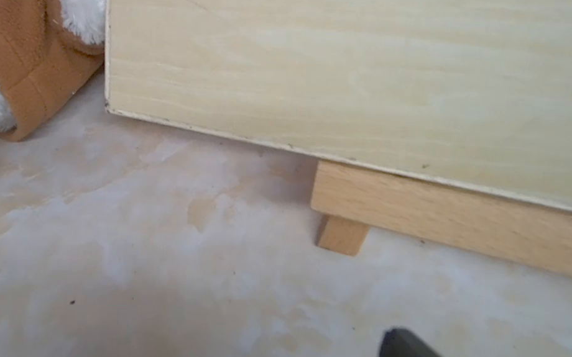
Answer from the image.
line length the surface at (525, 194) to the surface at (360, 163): 59mm.
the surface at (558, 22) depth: 167mm.
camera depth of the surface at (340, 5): 170mm.
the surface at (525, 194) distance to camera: 193mm.
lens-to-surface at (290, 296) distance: 212mm.
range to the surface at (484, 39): 171mm.
